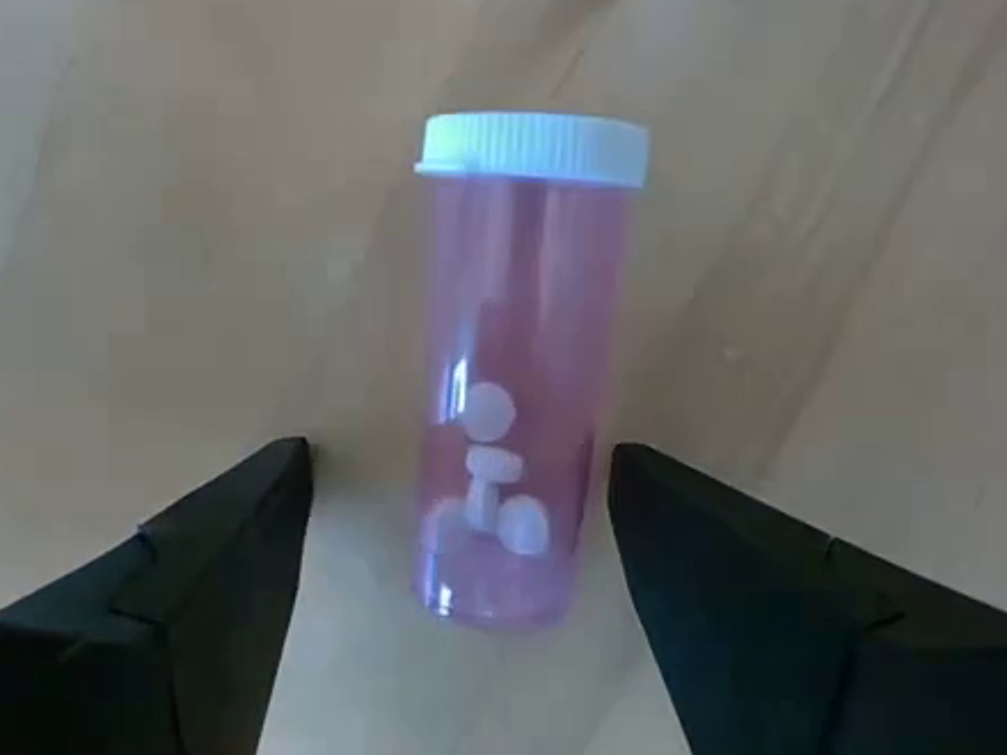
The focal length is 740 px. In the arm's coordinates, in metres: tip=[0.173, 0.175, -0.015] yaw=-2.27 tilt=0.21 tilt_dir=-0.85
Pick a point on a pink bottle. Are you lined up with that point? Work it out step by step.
Pink bottle: at (550, 261)
Spot straight below the gripper: (474, 478)
Offset right in the image ≈ 0.010 m
Offset up in the image ≈ 0.032 m
Image right, in the arm's axes = (cos(yaw), sin(yaw)) = (cos(-2.27), sin(-2.27)) = (-0.644, -0.765)
Image up, in the arm's axes = (-sin(yaw), cos(yaw)) = (0.765, -0.644)
Move = offset right * image right + offset up * image up = 0.010 * (-0.644, -0.765) + 0.032 * (0.765, -0.644) = (0.018, -0.028) m
Goal = tip + move = (0.173, 0.175) + (0.018, -0.028) = (0.191, 0.147) m
Length of the move = sqrt(0.018^2 + (-0.028)^2) = 0.033 m
Lined up (within 0.02 m)? 0.033 >= 0.02, so no
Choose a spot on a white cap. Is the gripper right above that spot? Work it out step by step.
White cap: at (520, 145)
Spot straight below the gripper: (474, 478)
Offset right in the image ≈ 0.004 m
Offset up in the image ≈ 0.046 m
Image right, in the arm's axes = (cos(yaw), sin(yaw)) = (cos(-2.27), sin(-2.27)) = (-0.644, -0.765)
Image up, in the arm's axes = (-sin(yaw), cos(yaw)) = (0.765, -0.644)
Move = offset right * image right + offset up * image up = 0.004 * (-0.644, -0.765) + 0.046 * (0.765, -0.644) = (0.033, -0.033) m
Goal = tip + move = (0.173, 0.175) + (0.033, -0.033) = (0.206, 0.142) m
Length of the move = sqrt(0.033^2 + (-0.033)^2) = 0.047 m
Lined up (within 0.02 m)? 0.047 >= 0.02, so no
